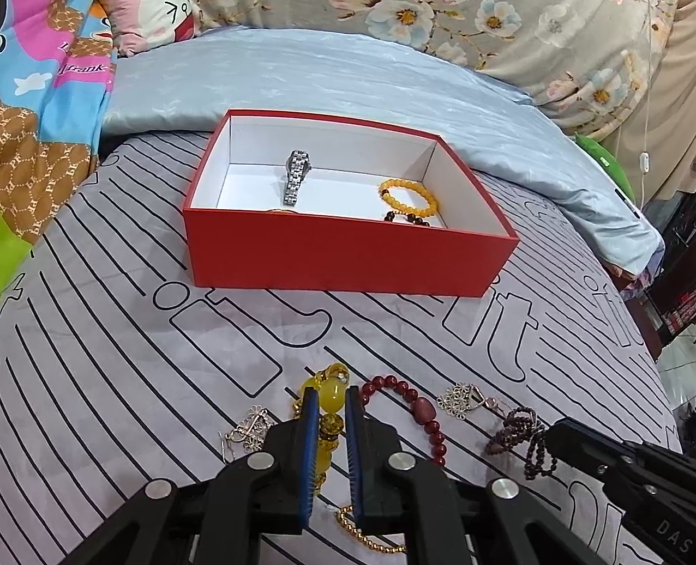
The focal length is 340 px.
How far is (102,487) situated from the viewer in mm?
114

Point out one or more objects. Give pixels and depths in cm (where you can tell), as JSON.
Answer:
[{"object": "striped bedspread", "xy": [112, 369], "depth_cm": 15.9}, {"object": "orange bead bracelet", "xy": [409, 198]}, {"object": "silver watch", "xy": [297, 176], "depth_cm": 30.3}, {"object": "gold chain bracelet", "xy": [369, 533]}]

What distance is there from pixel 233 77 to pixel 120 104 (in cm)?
19.0

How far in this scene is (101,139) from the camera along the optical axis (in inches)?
12.63

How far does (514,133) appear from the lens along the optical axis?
2.061 feet

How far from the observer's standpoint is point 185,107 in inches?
13.46

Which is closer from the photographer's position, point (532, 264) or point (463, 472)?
point (463, 472)

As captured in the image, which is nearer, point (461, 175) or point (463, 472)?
point (463, 472)

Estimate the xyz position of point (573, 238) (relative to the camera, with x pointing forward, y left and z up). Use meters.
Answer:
(0.409, -0.330, 0.070)

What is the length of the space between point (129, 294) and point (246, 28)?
106.8 centimetres

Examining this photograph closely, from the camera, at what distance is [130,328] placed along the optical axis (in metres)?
0.179

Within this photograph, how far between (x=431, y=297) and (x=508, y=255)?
6.9 centimetres

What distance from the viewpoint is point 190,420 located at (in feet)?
0.510

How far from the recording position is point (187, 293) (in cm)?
20.9

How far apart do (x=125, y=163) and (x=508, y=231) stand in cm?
38.7

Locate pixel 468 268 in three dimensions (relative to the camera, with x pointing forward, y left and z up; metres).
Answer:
(0.238, -0.090, 0.011)

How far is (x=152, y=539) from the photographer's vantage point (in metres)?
0.043
